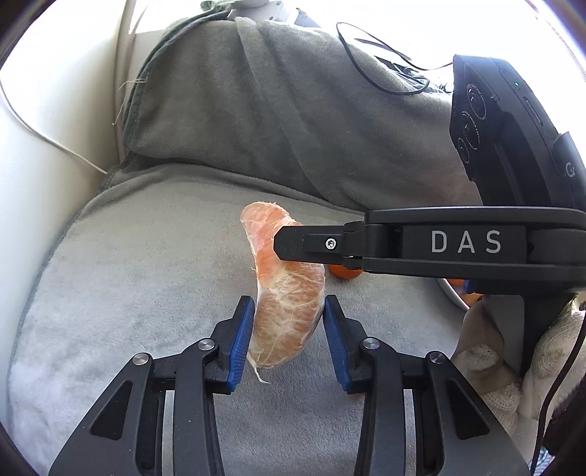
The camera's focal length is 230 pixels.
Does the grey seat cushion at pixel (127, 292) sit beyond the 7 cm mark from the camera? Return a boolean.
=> True
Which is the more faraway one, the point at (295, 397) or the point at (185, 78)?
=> point at (185, 78)
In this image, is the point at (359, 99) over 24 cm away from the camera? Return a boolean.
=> False
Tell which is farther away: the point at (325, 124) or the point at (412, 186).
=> point at (412, 186)
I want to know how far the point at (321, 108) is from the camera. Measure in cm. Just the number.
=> 19.2
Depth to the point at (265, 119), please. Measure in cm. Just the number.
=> 20.6
